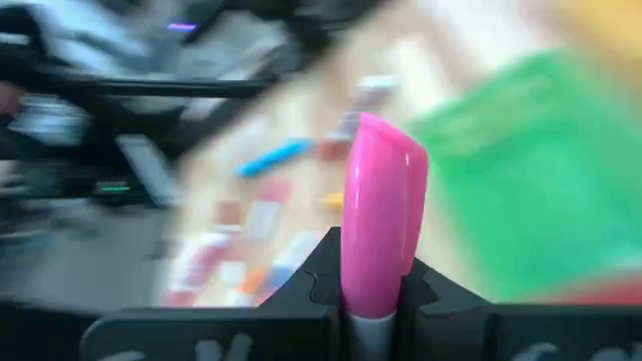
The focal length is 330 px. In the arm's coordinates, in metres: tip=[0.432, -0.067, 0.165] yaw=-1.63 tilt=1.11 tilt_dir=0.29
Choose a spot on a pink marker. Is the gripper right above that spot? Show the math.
Pink marker: pixel (383, 216)
Going straight down, the gripper lands at: (480, 331)
Error right in the picture: about 0.027 m (as if seen from straight overhead; perspective puts the point's pixel left of the landing spot)
Error up in the picture: about -0.018 m (as if seen from straight overhead; perspective puts the point's pixel above the landing spot)
Picture right, in the arm's axes = (cos(yaw), sin(yaw)) = (cos(-1.63), sin(-1.63)) = (-0.059, -0.998)
Picture up, in the arm's axes = (-sin(yaw), cos(yaw)) = (0.998, -0.059)
Move = error right * picture right + error up * picture up = 0.027 * (-0.059, -0.998) + (-0.018) * (0.998, -0.059) = (-0.020, -0.026) m
Goal = tip + move = (0.432, -0.067) + (-0.020, -0.026) = (0.412, -0.093) m
Distance to move = sqrt((-0.020)^2 + (-0.026)^2) = 0.033 m
Lined up (within 0.02 m)? 0.033 >= 0.02, so no
